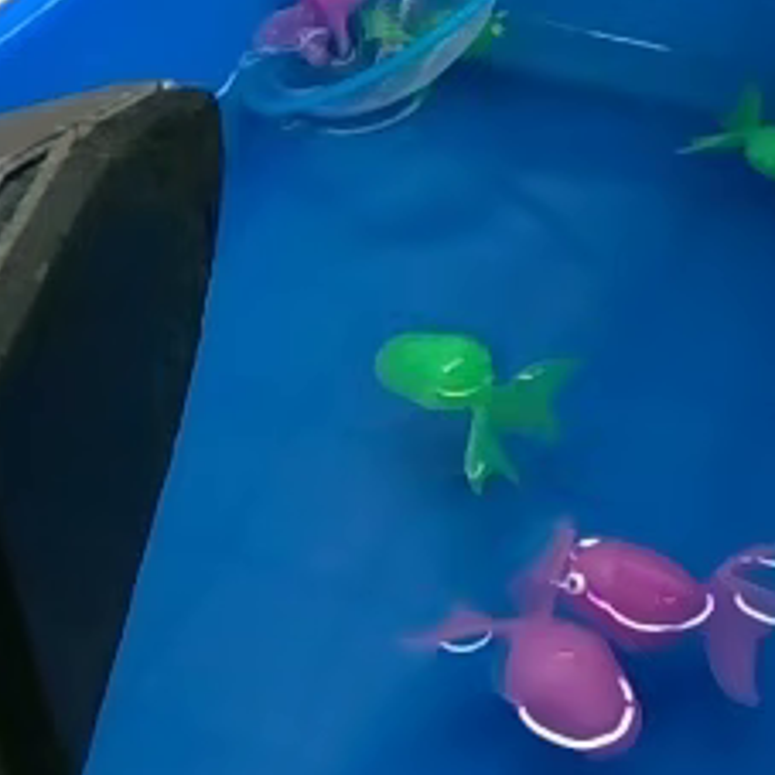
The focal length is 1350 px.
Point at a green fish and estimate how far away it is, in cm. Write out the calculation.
Location: (438, 370)
Edge pixels: (396, 394), (555, 433)
Span in pixels = sqrt((555 - 396)^2 + (433 - 394)^2) = 164 px
Actual span: about 3.1 cm
Depth = focal length * actual span / span in pixels = 1350 * 3.1 / 164 = 25.5 cm
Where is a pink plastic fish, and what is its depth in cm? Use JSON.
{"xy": [626, 592], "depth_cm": 21.4}
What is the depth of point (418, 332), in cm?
27.4
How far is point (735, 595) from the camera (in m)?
0.221
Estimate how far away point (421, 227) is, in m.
0.306
